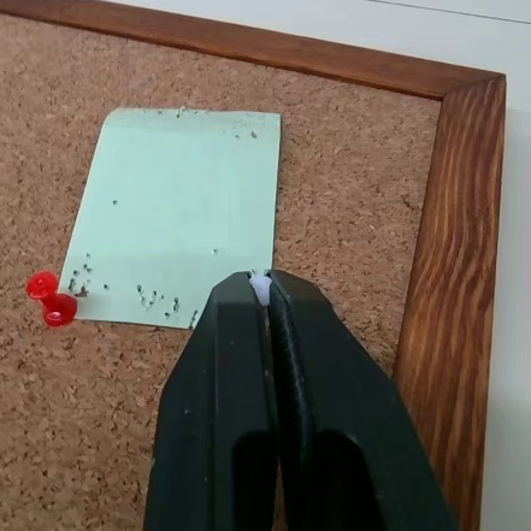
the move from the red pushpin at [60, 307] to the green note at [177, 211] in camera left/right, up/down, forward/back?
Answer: 1.0 inches right, 0.9 inches up and 0.5 inches forward
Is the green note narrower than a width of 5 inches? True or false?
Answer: true
